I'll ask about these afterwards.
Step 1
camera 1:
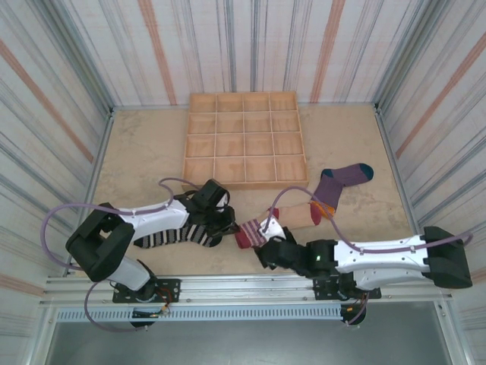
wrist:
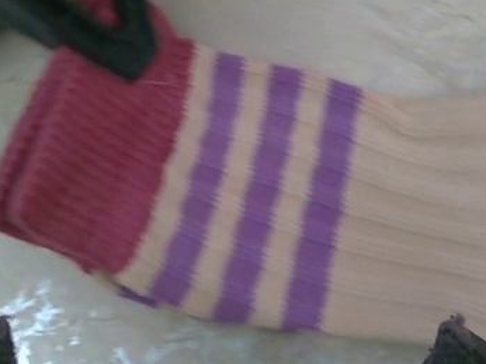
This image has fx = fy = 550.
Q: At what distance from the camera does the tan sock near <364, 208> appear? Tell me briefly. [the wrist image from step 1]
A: Looks like 18.7 cm.
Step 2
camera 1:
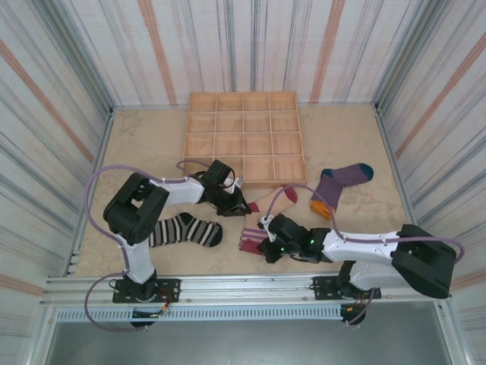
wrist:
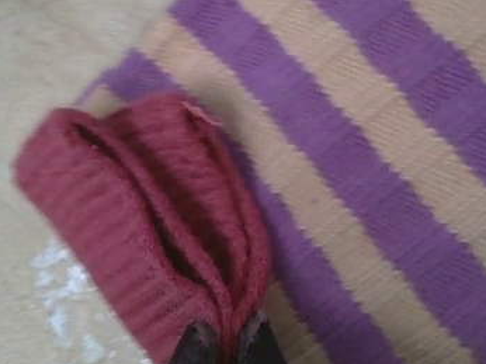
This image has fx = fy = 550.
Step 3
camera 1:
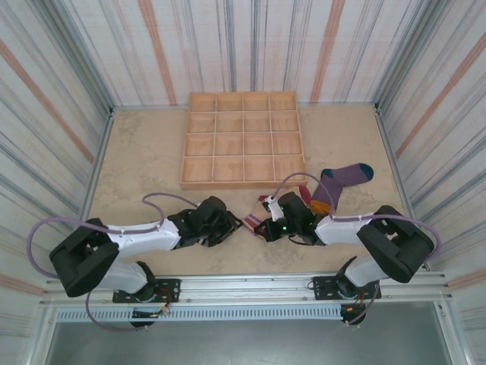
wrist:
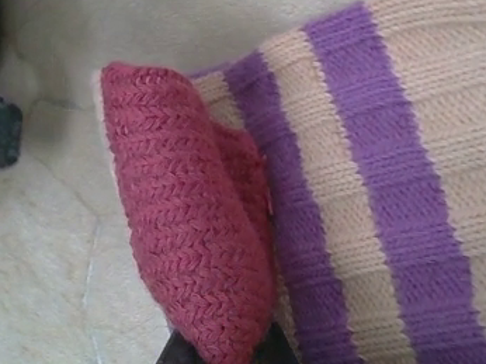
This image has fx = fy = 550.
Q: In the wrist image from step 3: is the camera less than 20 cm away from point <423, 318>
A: Yes.
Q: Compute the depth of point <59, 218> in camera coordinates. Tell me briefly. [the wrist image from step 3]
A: I'd estimate 14.7 cm.
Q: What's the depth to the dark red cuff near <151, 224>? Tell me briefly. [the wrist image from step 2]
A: Approximately 9.7 cm.
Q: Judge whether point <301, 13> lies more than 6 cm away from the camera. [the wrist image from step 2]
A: Yes.
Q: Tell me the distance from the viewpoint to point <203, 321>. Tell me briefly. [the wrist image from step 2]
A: I'd say 8.9 cm.
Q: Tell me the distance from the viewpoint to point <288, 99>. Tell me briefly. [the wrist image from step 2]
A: I'd estimate 11.2 cm.
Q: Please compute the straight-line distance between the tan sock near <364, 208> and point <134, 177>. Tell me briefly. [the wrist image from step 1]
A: Around 7.7 cm, point to point.
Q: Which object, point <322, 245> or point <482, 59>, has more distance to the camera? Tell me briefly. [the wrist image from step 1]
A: Point <482, 59> is more distant.
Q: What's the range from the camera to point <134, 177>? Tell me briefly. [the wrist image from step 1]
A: I'd estimate 16.9 cm.
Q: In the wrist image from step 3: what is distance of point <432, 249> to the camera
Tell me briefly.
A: Close to 9.2 cm.
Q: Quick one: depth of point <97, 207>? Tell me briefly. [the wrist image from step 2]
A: The depth is 10.1 cm.
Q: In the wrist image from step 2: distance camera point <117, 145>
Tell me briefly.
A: Somewhere near 10.4 cm.
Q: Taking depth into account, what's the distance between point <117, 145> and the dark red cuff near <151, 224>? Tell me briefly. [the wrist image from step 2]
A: Around 1.7 cm, point to point.
